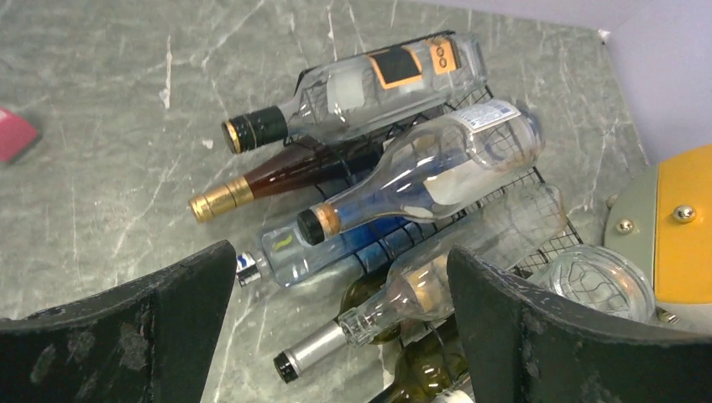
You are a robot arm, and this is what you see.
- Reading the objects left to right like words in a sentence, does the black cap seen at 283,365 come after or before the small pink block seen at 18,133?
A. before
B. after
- B.
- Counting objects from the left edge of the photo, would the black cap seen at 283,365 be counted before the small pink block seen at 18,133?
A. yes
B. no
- B.
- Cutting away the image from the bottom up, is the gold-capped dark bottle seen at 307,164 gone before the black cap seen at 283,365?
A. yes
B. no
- B.
